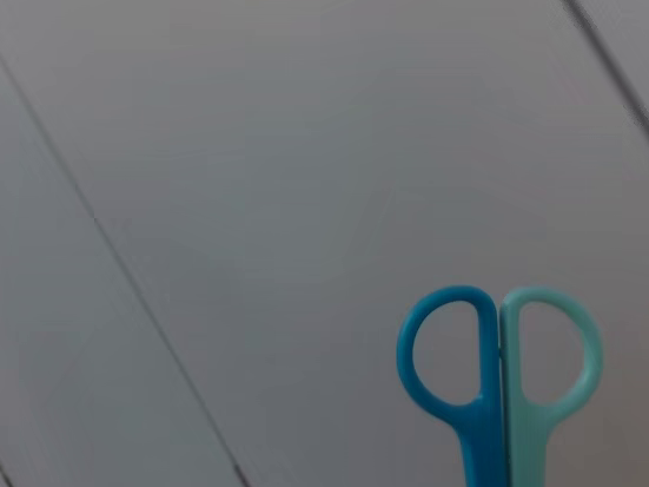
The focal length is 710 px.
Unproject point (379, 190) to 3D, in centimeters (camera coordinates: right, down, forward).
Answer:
(3.1, -3.0, 40.0)

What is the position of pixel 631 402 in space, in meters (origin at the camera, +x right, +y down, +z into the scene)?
(0.152, 0.079, 0.355)

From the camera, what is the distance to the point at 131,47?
47.2cm

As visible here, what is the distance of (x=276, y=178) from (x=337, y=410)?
0.16 metres

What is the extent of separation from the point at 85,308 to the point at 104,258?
0.06m

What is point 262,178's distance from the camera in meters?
0.45

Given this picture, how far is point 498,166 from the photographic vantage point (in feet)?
1.18

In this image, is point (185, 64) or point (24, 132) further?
point (24, 132)

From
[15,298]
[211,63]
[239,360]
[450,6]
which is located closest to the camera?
[450,6]

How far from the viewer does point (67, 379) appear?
0.66 metres

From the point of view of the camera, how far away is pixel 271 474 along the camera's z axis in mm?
536

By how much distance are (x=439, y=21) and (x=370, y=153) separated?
8.0 centimetres

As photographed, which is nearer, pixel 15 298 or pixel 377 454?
pixel 377 454

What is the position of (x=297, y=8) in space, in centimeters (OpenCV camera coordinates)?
(-1.5, -12.8, 38.9)

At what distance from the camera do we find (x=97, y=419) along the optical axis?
2.146 ft

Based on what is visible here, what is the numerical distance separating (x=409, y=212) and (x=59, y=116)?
0.30m

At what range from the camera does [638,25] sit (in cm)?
30.7

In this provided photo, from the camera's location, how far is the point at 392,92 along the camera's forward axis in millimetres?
375

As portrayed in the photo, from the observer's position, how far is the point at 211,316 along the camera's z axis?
0.52 m

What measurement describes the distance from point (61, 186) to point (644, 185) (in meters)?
0.43

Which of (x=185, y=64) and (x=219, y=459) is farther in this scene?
(x=219, y=459)

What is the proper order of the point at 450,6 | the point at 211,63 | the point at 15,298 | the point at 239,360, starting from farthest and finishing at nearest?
1. the point at 15,298
2. the point at 239,360
3. the point at 211,63
4. the point at 450,6

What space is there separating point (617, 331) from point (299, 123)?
8.04 inches
